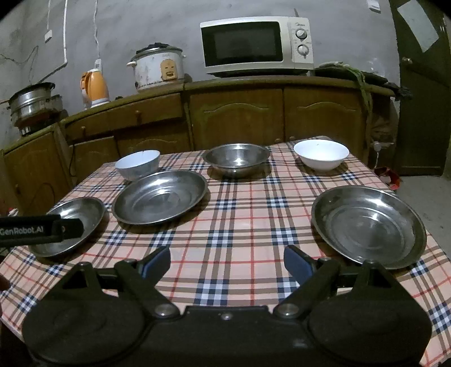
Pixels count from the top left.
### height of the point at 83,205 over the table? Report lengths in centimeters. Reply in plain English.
It's 2.0 centimetres up.

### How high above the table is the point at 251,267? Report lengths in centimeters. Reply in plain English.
It's 0.0 centimetres up.

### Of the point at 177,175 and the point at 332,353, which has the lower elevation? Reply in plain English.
It's the point at 177,175.

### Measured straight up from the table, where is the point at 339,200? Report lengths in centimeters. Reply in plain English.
Its height is 1.6 centimetres.

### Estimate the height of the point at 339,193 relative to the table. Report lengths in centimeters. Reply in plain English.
It's 2.5 centimetres up.

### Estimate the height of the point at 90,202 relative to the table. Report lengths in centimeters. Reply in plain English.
Its height is 2.5 centimetres.

